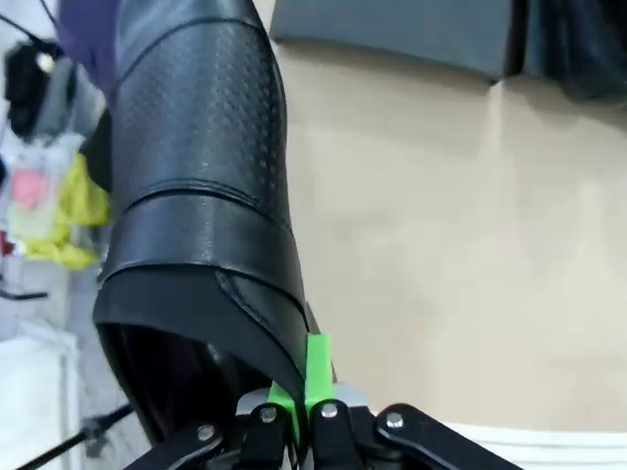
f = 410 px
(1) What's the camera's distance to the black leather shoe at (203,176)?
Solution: roughly 0.119 metres
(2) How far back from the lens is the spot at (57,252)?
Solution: roughly 1.237 metres
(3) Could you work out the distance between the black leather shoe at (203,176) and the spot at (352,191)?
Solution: roughly 0.283 metres
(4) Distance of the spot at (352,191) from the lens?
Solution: roughly 0.392 metres
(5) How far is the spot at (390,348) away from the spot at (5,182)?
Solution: roughly 1.478 metres
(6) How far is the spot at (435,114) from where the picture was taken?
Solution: roughly 0.384 metres
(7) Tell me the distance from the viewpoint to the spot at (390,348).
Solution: roughly 0.381 metres
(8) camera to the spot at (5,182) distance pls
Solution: roughly 1.177 metres
